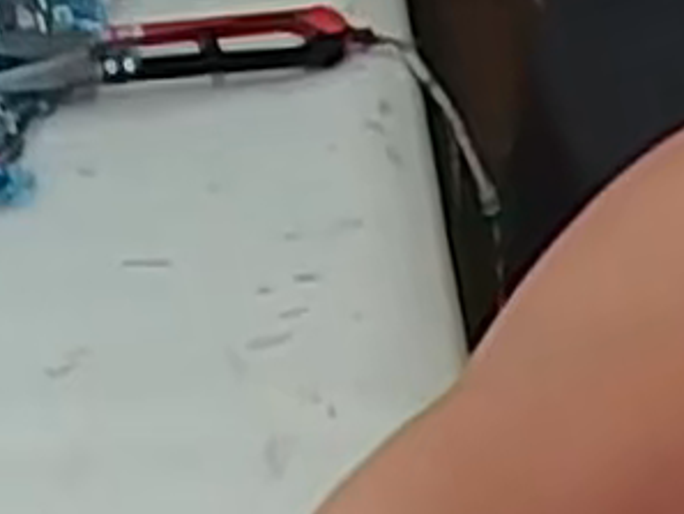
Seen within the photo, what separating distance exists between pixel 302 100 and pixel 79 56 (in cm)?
6.1

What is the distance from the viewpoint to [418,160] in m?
0.444

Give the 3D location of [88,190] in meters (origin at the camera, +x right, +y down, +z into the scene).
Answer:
(-0.063, -0.017, 0.436)

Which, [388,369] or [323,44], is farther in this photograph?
[323,44]

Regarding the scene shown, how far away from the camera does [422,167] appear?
44.1 cm

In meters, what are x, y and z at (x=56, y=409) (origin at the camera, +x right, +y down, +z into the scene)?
(-0.062, 0.033, 0.376)

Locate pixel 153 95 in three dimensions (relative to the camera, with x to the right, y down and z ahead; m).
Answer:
(-0.050, -0.043, 0.466)

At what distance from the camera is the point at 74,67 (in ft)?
1.527

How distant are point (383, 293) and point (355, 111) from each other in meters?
0.077

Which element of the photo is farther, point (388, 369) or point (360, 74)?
point (360, 74)

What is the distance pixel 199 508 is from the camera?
1.154 feet

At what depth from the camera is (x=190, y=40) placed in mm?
477

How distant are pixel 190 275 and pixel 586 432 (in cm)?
15.5

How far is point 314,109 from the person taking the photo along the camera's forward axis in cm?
46.6

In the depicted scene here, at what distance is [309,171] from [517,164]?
1.192 meters

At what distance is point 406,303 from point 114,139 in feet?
0.325

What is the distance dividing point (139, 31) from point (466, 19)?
3.195ft

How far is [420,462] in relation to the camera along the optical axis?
0.265 m

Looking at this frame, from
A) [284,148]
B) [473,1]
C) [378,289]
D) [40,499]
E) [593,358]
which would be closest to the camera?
[593,358]

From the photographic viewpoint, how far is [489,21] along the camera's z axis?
147.3 centimetres

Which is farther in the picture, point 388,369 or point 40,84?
point 40,84

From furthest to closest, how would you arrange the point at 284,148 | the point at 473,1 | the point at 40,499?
the point at 473,1, the point at 284,148, the point at 40,499

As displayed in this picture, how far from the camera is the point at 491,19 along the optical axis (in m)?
1.469
